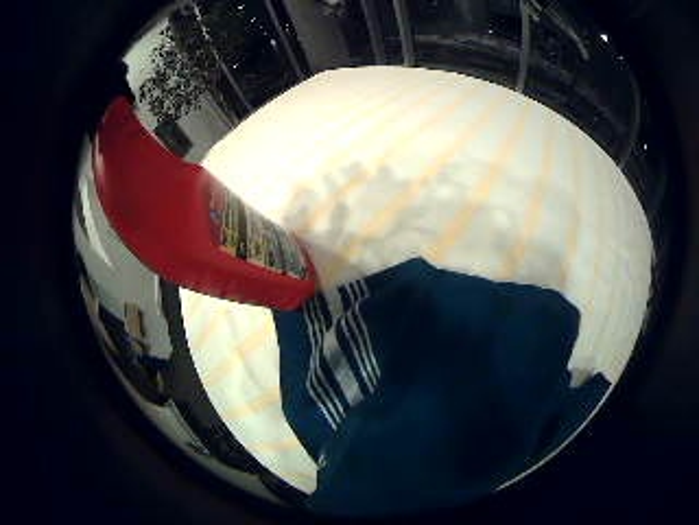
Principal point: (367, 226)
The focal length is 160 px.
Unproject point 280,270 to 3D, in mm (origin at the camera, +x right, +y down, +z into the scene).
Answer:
(-74, 42, 117)

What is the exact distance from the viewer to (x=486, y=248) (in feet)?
0.442

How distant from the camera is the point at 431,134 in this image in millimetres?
236

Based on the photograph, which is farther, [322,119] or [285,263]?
[322,119]

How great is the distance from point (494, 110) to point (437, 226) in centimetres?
30.5

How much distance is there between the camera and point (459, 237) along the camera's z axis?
14.7 cm

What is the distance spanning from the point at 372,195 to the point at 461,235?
0.358 feet

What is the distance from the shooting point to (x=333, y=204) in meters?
0.205

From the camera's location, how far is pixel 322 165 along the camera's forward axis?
0.835ft

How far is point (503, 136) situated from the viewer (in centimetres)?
20.5

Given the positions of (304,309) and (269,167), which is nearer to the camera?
(304,309)

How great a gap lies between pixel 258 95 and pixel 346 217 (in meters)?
4.219

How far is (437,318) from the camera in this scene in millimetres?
98

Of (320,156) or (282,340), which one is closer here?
(282,340)

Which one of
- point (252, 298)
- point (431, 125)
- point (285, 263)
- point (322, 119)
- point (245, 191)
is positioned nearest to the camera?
point (252, 298)

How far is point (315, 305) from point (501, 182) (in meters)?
0.248

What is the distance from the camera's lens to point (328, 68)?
1.681m

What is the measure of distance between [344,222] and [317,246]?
0.133 ft

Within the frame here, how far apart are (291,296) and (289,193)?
165 mm

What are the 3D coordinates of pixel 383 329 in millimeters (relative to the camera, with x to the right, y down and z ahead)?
(7, 82, 106)

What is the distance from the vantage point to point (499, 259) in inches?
4.97

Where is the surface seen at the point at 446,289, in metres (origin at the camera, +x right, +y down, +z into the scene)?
(0.054, 0.053, 0.109)

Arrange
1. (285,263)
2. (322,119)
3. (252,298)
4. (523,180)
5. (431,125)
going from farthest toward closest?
(322,119), (431,125), (523,180), (285,263), (252,298)
